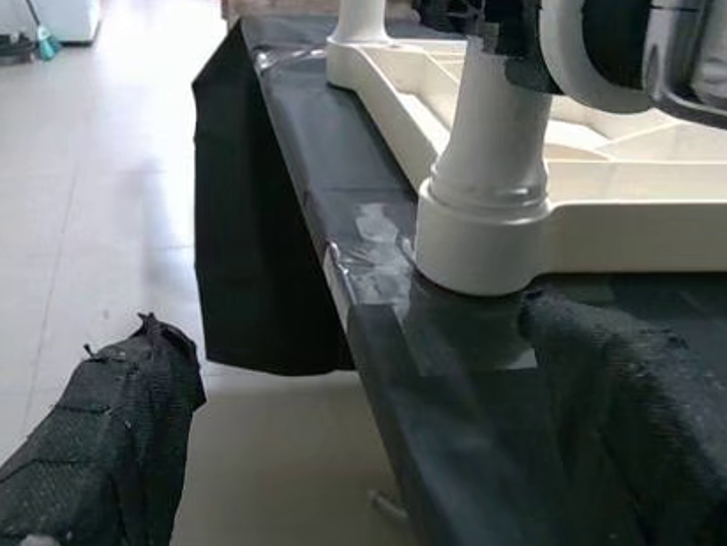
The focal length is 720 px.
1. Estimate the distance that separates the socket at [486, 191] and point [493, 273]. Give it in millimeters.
33 millimeters.
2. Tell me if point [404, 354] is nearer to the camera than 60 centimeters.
Yes.
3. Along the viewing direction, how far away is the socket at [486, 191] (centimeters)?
27.0 centimeters.
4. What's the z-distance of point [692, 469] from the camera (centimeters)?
6.7 centimeters.
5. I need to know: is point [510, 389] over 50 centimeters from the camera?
No.
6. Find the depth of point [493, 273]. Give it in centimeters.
28.2 centimeters.
